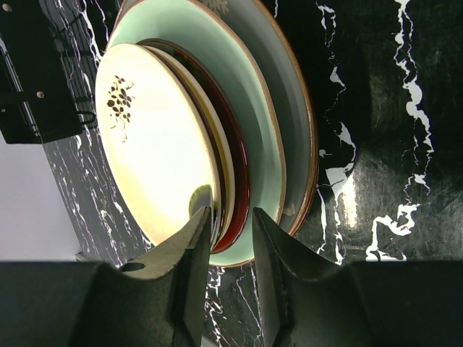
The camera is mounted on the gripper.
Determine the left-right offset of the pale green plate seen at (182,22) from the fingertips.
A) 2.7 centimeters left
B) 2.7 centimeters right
A
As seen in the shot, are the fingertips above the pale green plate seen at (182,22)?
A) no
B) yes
A
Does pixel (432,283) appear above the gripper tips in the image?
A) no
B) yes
A
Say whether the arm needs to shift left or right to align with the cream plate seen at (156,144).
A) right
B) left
B
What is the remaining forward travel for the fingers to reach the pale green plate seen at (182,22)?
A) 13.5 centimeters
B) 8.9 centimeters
B
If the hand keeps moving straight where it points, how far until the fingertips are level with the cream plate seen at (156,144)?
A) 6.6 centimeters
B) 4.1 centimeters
A
